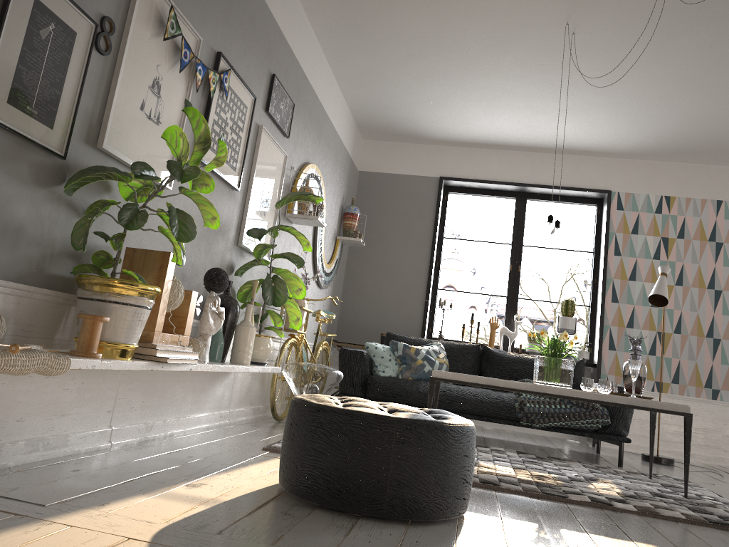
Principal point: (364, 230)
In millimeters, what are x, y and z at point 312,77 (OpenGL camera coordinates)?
(-422, 1245, -5147)

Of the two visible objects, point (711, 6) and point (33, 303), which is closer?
point (33, 303)

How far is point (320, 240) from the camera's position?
5755 mm

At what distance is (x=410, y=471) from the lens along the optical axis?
81.6 inches

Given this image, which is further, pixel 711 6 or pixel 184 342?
pixel 711 6

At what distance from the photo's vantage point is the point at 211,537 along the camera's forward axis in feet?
5.41

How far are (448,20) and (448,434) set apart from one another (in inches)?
131

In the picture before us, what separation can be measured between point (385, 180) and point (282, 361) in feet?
9.21

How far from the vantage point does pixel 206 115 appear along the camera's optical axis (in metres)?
3.29

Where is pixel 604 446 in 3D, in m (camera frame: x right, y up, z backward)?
(2.35, -2.11, -6.18)

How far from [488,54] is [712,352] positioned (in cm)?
379

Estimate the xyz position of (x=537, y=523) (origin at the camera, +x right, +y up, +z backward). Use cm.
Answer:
(65, -110, -235)

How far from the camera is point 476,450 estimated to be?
4262mm

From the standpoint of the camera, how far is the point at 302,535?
5.83 feet

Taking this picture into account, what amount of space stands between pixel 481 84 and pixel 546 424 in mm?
2873

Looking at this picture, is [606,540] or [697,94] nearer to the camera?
[606,540]

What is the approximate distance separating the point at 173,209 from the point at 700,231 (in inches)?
234

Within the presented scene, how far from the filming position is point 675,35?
14.4 ft

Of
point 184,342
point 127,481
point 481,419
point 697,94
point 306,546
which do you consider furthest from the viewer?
point 697,94

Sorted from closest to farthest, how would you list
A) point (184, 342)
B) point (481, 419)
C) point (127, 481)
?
point (127, 481) < point (184, 342) < point (481, 419)

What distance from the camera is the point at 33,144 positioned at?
2.07 metres

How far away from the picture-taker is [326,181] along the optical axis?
19.3 feet

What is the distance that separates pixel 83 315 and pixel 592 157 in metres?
5.96
